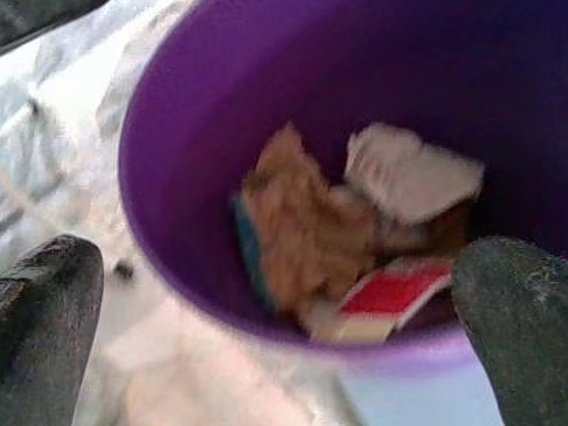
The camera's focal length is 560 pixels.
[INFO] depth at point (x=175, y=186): 0.370 metres
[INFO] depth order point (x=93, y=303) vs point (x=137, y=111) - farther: point (x=137, y=111)
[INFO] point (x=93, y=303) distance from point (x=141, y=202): 0.233 metres
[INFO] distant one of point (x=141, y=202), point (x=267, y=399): point (x=267, y=399)
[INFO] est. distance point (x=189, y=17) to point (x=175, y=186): 0.109 metres
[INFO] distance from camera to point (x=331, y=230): 0.475 metres
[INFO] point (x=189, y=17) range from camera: 0.349 metres
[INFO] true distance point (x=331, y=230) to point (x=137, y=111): 0.207 metres
